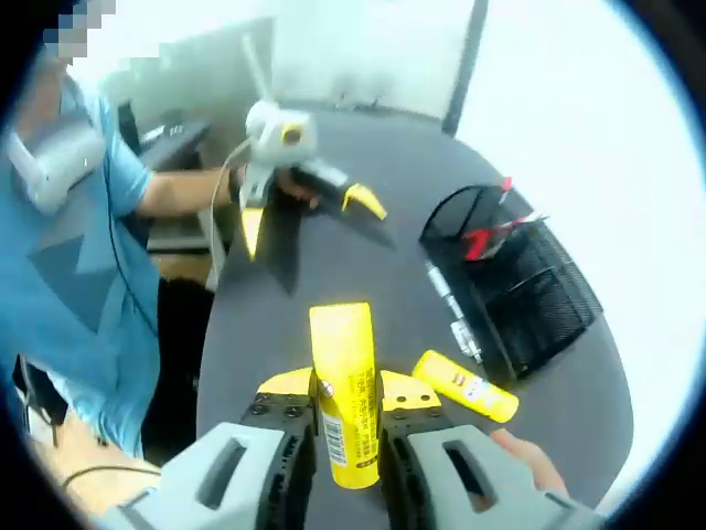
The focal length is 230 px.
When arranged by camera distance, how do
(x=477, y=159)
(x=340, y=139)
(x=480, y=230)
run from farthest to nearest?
(x=477, y=159) > (x=340, y=139) > (x=480, y=230)

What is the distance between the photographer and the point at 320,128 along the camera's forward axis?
63.4cm

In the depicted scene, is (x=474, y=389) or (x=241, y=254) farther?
(x=241, y=254)

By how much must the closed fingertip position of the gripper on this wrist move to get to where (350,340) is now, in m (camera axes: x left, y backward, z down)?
(0.011, 0.025, -0.021)

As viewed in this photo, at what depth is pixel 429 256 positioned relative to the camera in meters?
0.30

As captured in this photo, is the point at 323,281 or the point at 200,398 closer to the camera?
the point at 200,398

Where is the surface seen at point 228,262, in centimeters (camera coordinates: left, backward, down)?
(14.9, -25.8, -0.3)

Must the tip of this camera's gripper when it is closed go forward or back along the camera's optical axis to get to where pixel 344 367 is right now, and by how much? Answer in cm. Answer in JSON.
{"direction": "back", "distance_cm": 2.8}

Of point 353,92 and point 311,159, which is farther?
point 353,92

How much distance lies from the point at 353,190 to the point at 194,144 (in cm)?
77.1

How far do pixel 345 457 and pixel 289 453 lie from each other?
6.9cm

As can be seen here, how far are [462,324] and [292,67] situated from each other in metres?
0.96

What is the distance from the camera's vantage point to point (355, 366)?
101 millimetres

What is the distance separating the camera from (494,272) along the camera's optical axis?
10.42 inches

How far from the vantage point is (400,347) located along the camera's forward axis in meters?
0.21

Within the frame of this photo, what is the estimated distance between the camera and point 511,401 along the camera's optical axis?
15.1 centimetres

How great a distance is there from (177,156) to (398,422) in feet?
2.79

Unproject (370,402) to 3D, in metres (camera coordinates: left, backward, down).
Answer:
(-0.010, -0.102, 0.069)

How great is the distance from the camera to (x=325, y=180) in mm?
283

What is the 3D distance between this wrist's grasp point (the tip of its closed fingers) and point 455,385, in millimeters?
99

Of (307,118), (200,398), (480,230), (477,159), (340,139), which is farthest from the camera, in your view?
(477,159)

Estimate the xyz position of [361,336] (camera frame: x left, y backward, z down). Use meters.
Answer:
(-0.005, -0.105, 0.033)

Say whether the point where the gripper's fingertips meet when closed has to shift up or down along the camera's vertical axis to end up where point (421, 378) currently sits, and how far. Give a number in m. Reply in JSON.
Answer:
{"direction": "down", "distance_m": 0.042}

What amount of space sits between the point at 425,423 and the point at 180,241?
133.5 centimetres

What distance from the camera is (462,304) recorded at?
0.794 feet

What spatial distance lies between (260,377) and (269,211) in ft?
0.78

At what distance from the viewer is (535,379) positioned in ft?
0.62
